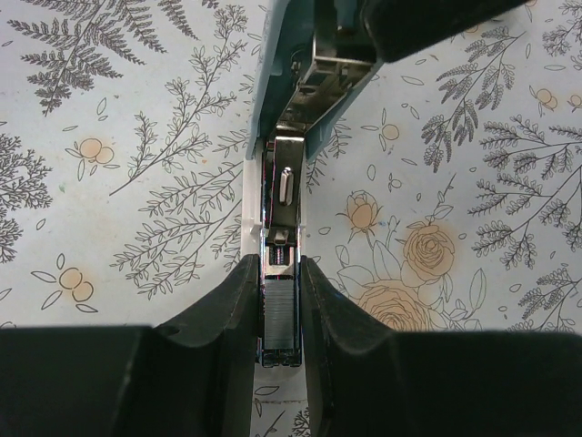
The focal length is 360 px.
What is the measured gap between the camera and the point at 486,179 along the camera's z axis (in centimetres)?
18.9

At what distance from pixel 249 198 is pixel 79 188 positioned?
78 mm

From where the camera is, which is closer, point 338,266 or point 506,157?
point 338,266

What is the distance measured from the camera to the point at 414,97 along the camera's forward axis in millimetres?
193

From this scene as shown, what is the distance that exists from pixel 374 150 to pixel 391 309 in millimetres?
80

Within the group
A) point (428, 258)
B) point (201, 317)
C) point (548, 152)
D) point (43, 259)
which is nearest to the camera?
point (201, 317)

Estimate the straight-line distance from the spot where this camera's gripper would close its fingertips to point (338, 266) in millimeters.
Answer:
34

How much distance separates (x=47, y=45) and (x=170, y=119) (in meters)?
0.072

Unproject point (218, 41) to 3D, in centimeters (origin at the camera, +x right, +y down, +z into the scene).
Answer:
(-3.4, -9.5, 18.6)

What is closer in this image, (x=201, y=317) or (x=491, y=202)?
(x=201, y=317)

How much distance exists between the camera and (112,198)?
0.537 ft

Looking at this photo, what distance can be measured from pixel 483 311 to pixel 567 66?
15.9 centimetres

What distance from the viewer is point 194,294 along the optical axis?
6.28 inches

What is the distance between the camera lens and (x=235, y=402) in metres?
0.061

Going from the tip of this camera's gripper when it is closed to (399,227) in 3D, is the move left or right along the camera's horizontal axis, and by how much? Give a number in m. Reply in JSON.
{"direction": "right", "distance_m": 0.059}

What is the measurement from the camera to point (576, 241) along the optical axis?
7.40 inches

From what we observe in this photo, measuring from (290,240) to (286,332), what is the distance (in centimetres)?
3.6

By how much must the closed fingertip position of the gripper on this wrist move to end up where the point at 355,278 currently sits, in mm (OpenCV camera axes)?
(35, 9, 20)

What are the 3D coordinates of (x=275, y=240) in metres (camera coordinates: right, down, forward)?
(-0.004, 0.008, 0.143)

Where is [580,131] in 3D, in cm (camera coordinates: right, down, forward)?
(17.0, -5.2, 20.2)

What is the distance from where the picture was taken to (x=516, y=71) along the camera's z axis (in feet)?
0.674

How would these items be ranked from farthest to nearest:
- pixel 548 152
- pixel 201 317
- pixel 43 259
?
pixel 548 152, pixel 43 259, pixel 201 317

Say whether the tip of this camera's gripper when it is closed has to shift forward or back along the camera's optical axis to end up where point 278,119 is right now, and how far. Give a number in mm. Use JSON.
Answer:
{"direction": "back", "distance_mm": 22}

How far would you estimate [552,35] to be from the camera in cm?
21.4

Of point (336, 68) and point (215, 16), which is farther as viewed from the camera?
point (215, 16)

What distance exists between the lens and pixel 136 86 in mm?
176

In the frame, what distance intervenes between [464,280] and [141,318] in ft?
0.504
